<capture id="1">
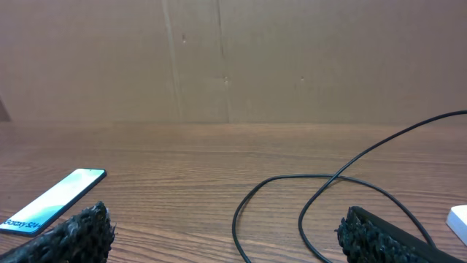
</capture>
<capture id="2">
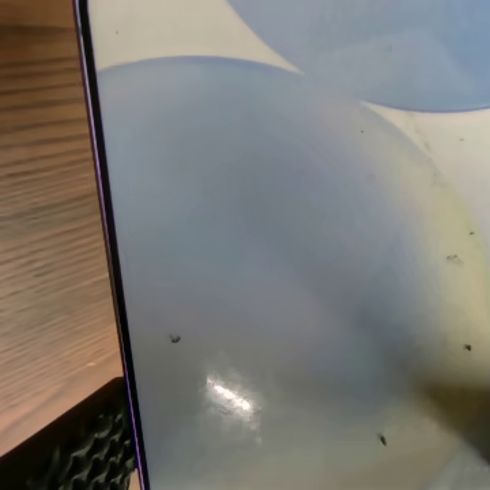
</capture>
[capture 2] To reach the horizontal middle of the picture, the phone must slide left.
